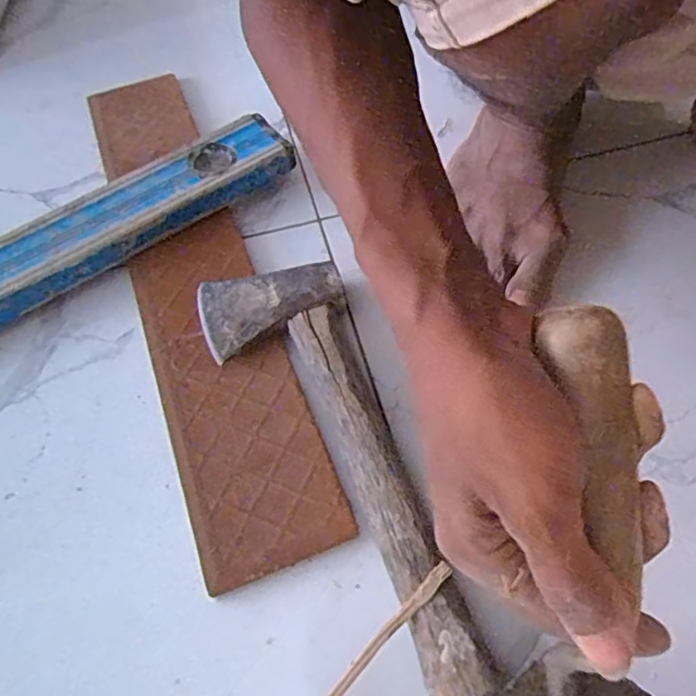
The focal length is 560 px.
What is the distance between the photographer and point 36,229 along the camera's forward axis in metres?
0.433

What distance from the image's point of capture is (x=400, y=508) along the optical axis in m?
0.307

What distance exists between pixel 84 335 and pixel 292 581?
0.781 feet

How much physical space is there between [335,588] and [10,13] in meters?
0.731

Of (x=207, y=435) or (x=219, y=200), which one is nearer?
(x=207, y=435)

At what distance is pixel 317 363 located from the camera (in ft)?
1.194

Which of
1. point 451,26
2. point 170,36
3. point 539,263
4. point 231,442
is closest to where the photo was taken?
point 451,26

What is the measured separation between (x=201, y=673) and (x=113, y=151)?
0.426 meters

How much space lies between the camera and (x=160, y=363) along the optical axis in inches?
15.16

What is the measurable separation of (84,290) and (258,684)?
0.979 feet

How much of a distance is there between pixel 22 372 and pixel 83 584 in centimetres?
16.1

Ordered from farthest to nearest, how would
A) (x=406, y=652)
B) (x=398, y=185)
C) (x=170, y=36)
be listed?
(x=170, y=36) → (x=406, y=652) → (x=398, y=185)

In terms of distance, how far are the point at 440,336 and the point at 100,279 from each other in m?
0.320

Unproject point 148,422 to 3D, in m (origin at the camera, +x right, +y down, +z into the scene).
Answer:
(-0.132, 0.050, 0.374)

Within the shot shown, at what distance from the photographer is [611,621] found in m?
0.187

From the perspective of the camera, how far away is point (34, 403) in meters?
0.386

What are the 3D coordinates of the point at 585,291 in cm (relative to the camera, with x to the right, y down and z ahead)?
(16.9, -4.0, 40.2)

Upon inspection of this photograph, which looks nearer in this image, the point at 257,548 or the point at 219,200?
the point at 257,548

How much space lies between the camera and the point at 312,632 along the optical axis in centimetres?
30.2

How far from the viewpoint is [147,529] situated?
1.111ft

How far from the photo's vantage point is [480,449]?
0.187 metres

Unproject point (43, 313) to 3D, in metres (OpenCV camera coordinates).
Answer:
(-0.224, -0.025, 0.416)

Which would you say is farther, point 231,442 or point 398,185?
point 231,442
